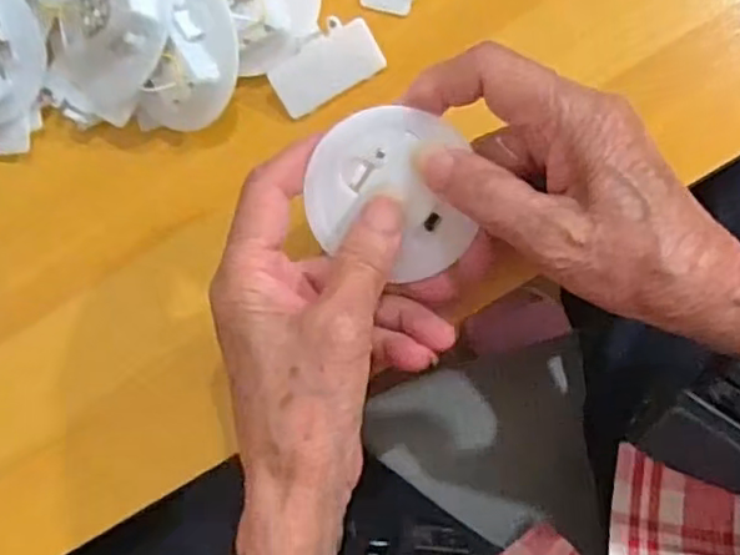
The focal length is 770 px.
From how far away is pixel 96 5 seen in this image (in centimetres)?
33.2

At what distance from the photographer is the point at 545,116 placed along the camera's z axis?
10.10 inches

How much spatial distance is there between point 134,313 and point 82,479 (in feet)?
0.260

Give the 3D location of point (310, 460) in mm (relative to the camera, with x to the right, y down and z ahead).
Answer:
(-20, 61, 256)

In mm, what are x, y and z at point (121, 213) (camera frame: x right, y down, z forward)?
(-112, -28, 366)

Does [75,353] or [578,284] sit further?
[75,353]

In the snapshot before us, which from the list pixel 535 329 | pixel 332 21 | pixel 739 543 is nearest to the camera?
pixel 739 543

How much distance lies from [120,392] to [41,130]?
0.413 feet

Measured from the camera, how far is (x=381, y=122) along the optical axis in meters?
0.288

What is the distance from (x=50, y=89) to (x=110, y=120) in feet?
0.113

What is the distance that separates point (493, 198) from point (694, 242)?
69mm

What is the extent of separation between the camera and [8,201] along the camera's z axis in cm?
38.0

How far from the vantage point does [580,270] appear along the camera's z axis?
0.838ft

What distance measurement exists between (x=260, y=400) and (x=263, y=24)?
0.543 ft

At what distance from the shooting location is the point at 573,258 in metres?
0.254

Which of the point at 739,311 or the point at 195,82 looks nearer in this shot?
the point at 739,311

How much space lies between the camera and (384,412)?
0.445 meters

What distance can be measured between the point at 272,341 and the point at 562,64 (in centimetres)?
17.0

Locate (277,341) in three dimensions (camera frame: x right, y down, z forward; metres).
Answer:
(-0.031, 0.022, 0.267)

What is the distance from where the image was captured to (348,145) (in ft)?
0.952

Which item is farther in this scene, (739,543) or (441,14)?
(441,14)

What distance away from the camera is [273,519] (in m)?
0.257

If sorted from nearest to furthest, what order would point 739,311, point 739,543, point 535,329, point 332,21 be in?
point 739,311, point 739,543, point 332,21, point 535,329
